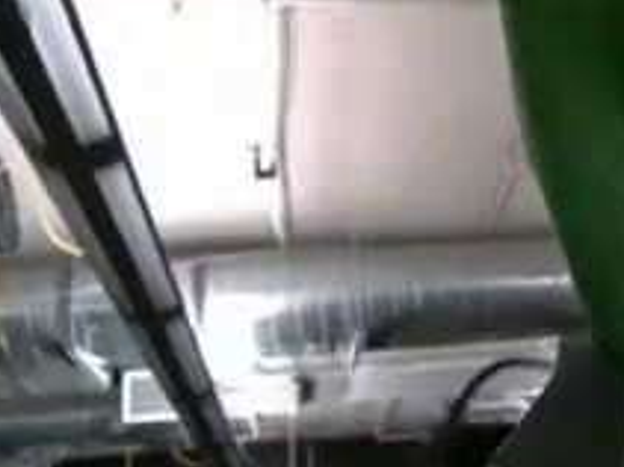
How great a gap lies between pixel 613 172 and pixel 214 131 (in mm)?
3786

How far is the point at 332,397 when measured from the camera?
5443 millimetres

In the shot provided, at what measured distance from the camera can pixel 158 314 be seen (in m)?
3.341

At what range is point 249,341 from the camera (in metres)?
4.952

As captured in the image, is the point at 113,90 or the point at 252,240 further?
the point at 252,240

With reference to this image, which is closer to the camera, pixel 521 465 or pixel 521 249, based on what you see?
pixel 521 465

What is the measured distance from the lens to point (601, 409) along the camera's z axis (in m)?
0.081

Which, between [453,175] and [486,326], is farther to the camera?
[486,326]

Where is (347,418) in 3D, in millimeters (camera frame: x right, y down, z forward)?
(219, 1046, 5543)

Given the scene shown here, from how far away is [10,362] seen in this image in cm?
504.1

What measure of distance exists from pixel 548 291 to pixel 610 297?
183.52 inches

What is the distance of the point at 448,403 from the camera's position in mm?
5483

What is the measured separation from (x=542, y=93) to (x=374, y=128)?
12.367 ft

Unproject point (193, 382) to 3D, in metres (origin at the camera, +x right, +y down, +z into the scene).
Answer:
(-0.453, 0.610, 4.147)

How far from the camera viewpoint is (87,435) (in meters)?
5.451

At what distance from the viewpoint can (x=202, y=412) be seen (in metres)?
4.564

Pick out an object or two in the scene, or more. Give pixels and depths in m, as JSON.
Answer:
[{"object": "long leaf", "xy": [575, 42], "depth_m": 0.100}]

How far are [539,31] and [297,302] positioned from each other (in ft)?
15.051
